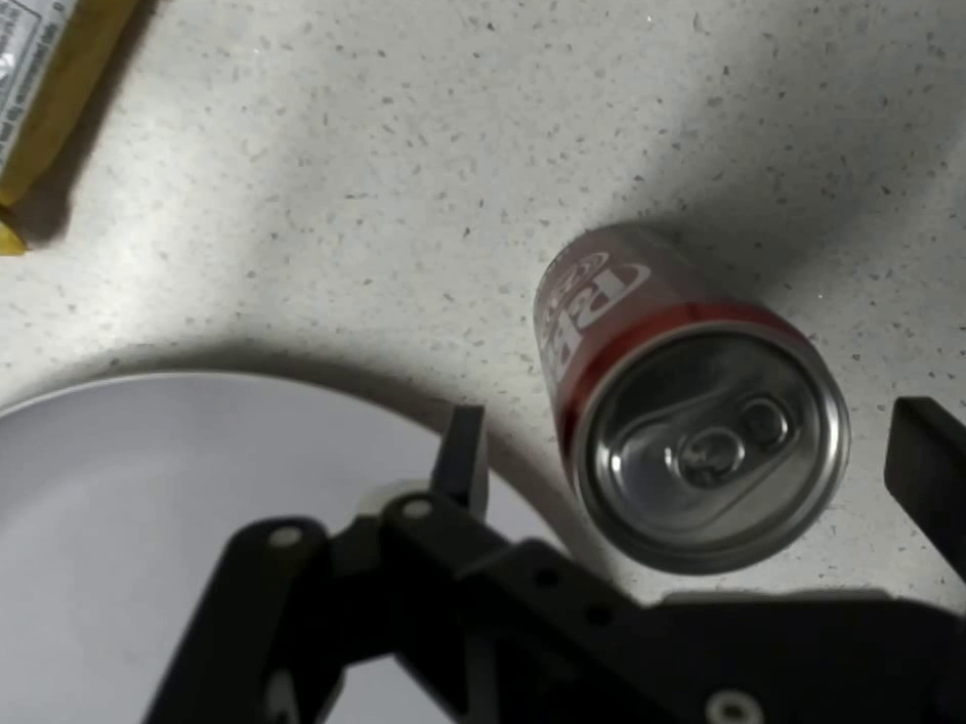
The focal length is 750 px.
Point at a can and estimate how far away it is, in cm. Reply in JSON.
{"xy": [698, 402], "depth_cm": 13.8}
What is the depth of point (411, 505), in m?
0.113
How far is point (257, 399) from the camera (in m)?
0.231
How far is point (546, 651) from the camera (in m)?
0.083
